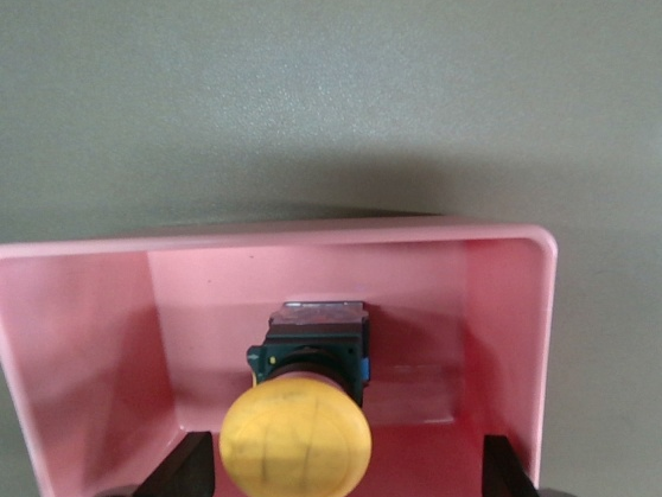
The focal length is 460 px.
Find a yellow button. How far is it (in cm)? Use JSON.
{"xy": [297, 438], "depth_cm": 11.2}
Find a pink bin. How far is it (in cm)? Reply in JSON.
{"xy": [127, 333], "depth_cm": 16.4}
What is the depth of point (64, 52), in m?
0.162
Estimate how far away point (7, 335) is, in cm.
11.5
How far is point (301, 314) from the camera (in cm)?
17.3
